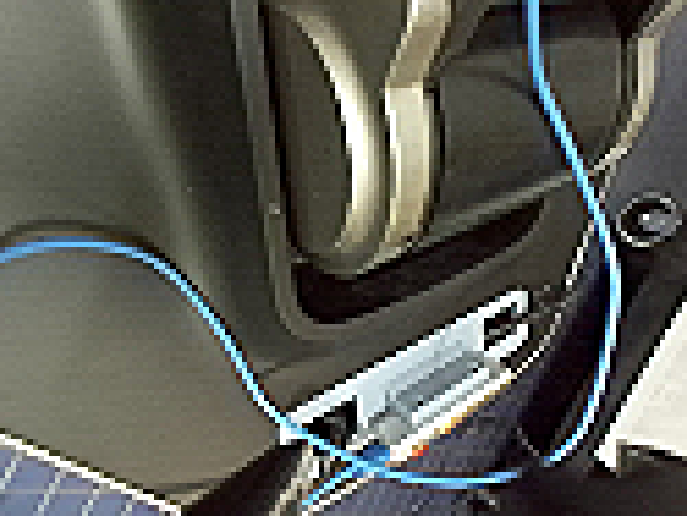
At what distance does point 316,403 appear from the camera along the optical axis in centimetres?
28.1

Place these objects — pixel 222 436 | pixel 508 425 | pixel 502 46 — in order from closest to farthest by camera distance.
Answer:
pixel 502 46
pixel 222 436
pixel 508 425

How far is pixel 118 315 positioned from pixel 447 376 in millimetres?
203

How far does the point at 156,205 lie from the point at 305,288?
90mm

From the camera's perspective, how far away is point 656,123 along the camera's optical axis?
1096 mm

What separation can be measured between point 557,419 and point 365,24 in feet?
4.47

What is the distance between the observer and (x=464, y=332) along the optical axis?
1.109 ft

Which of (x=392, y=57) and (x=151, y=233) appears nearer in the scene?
(x=392, y=57)

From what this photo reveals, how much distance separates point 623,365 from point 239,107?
1041mm

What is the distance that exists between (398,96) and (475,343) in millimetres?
236

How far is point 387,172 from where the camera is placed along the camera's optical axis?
0.541ft

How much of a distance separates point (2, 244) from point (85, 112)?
0.185 ft

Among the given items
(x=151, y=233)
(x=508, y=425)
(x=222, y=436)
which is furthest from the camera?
(x=508, y=425)

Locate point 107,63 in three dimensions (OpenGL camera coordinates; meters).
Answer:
(-0.087, 0.072, -0.188)

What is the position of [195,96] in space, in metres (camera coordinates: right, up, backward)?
(-0.057, 0.063, -0.195)

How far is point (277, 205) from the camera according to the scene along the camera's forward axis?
20.3cm

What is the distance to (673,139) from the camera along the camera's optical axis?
118.2 centimetres

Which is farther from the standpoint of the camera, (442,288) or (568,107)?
(442,288)

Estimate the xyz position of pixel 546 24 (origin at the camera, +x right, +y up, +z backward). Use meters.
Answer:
(0.077, 0.088, -0.184)

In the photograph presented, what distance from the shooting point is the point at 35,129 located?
18.1 centimetres

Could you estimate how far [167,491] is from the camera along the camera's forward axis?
242 millimetres

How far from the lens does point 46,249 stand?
19.0 cm
